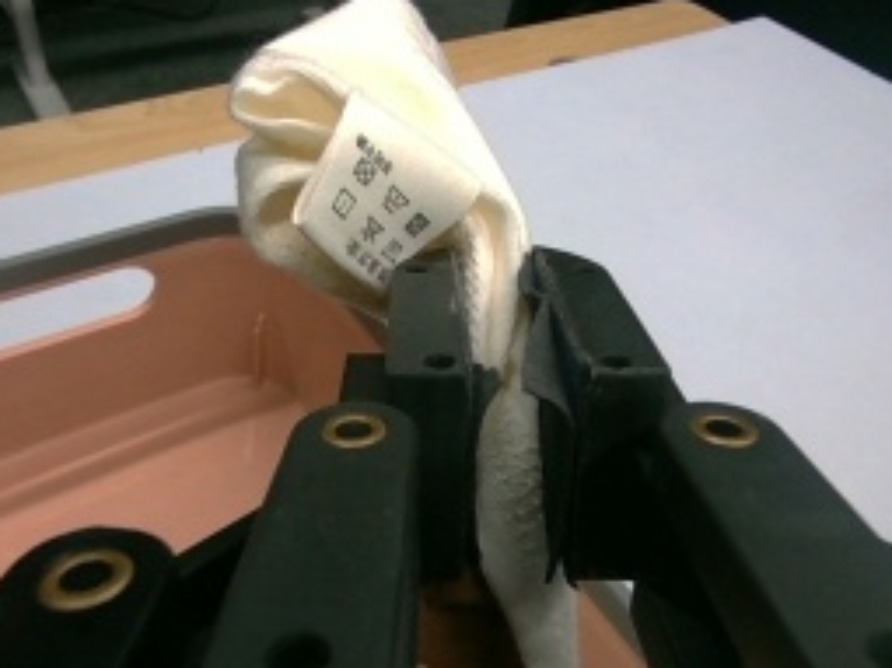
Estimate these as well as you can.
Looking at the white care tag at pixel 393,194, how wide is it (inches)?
0.7 inches
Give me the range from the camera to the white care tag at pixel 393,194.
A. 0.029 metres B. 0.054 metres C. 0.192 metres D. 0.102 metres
D
